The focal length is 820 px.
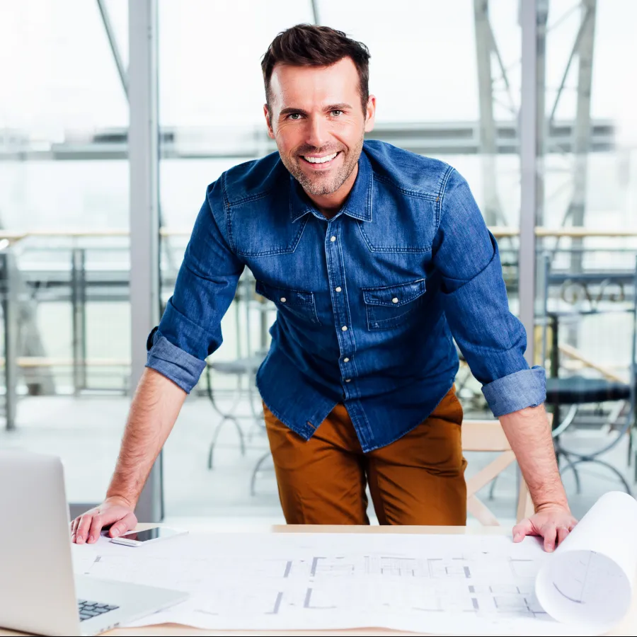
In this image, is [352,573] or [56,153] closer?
[352,573]

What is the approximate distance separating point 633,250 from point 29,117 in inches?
85.1

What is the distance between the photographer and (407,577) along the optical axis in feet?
3.42

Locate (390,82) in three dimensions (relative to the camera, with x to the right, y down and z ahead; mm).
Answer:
(244, -802, 2783)

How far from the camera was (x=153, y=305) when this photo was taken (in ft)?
9.41

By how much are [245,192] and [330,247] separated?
0.68ft

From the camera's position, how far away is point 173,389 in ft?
4.80

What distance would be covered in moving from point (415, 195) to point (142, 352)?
64.1 inches

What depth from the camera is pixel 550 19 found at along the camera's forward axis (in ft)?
8.98

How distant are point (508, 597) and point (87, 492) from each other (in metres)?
2.29

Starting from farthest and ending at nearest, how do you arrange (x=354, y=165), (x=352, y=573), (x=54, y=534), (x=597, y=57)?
(x=597, y=57), (x=354, y=165), (x=352, y=573), (x=54, y=534)

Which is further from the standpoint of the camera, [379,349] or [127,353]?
[127,353]

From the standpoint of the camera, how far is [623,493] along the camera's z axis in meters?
1.12

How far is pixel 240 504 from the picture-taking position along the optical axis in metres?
2.93

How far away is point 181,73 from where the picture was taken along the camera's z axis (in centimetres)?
284

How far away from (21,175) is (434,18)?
5.09 feet

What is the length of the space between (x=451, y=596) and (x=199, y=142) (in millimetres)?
2202

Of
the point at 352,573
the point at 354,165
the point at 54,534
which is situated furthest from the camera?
the point at 354,165

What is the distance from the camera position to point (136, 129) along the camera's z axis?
2814 mm

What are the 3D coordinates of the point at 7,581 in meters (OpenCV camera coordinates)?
(-0.33, 0.28, 0.87)

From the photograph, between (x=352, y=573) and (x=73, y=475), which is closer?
(x=352, y=573)

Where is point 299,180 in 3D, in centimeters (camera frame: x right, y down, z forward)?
(-3, -24, 145)

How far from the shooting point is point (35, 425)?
3.04 metres
